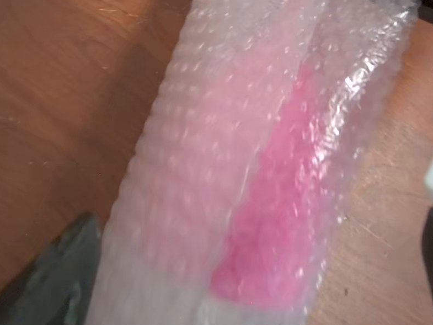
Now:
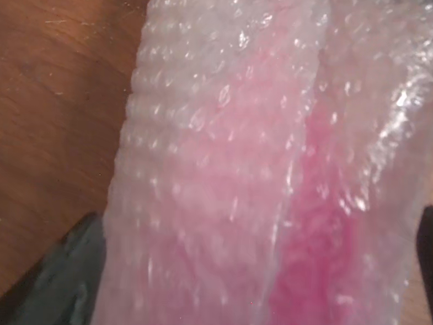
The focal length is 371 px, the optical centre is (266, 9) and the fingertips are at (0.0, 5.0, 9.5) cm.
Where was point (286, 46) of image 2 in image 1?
[294, 19]
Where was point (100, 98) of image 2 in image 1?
[135, 76]
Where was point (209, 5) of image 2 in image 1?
out of view
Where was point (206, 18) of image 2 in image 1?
out of view
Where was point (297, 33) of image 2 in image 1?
[302, 11]
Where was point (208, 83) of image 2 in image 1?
[238, 35]
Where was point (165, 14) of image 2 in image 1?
out of view
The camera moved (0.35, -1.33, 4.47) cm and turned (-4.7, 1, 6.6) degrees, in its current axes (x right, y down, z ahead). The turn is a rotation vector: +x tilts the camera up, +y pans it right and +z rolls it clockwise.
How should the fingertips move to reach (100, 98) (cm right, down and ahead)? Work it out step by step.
In image 1: (135, 76)
Lens distortion: small
Without the rotation = (135, 76) rotated by (4.7, -1, -6.6) degrees = (136, 60)
Parallax in y = 60 - 98 = -38 px
Pixels from centre = 60 - 9 = 51 px
Depth = (focal length · move down - pixels from centre · move ahead) / parallax = (371 · (-1.33) - 51 · 4.47) / (-38) = (-493.43 - 227.97) / (-38) = -721.4 / (-38) = 19.0 cm
Right of the camera ≈ -8.5 cm
Down from the camera ≈ 4.3 cm
Offset = (right, down, depth) - fingertips = (-8.5, 4.3, 19.0) - (0.0, 5.0, 9.5) = (-8.5, -0.7, 9.5) cm
Is that point where the fingertips would close? no
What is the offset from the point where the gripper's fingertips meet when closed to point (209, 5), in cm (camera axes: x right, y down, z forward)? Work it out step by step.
In image 1: out of view, so can't triangulate
Estimated depth ≈ 13.4 cm
Right of the camera = (x - centre x) · depth / focal length = (209 - 266) · 13.4 / 371 = -2.1 cm
Down from the camera = (y - centre y) · depth / focal length = (5 - 9) · 13.4 / 371 = -0.1 cm
Offset = (right, down, depth) - fingertips = (-2.1, -0.1, 13.4) - (0.0, 5.0, 9.5) = (-2.1, -5.1, 3.9) cm
Is that point where the fingertips would close? no
